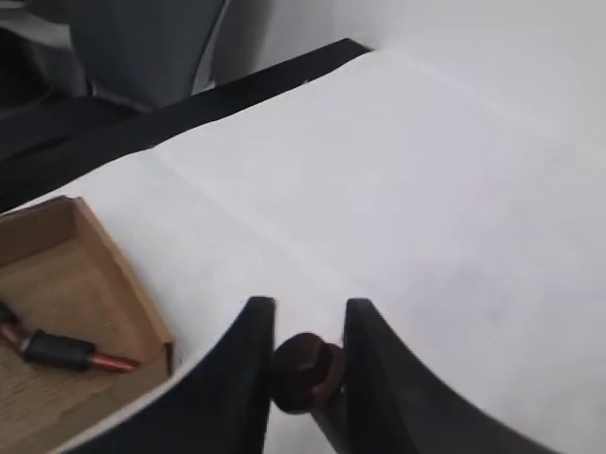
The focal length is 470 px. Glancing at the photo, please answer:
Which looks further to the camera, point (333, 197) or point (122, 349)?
point (333, 197)

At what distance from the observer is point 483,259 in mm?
387

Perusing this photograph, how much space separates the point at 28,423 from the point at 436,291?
277mm

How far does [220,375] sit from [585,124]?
1.899ft

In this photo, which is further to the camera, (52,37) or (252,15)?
(52,37)

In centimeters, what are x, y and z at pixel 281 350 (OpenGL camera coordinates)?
(-0.6, -3.7, -12.0)

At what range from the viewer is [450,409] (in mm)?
71

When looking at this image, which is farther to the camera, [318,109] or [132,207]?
[318,109]

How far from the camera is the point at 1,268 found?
33.7 centimetres

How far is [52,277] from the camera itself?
0.335 meters

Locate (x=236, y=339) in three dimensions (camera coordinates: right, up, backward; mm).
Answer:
(-13, -26, -92)

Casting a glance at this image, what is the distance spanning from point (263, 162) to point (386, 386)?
0.387 metres

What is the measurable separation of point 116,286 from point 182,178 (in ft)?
0.445

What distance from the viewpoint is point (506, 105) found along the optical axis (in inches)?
22.82

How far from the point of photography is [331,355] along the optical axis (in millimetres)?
117

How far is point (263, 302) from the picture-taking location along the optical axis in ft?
0.361

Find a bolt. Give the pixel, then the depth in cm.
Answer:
[305,370], 11.4 cm

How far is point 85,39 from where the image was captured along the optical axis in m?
0.952
